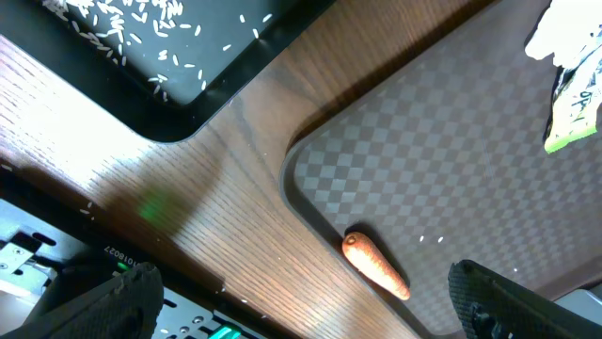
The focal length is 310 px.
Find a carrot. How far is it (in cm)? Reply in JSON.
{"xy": [362, 253], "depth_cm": 28.6}
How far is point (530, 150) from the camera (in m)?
0.290
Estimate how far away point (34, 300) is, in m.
0.234
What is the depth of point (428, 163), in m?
0.277
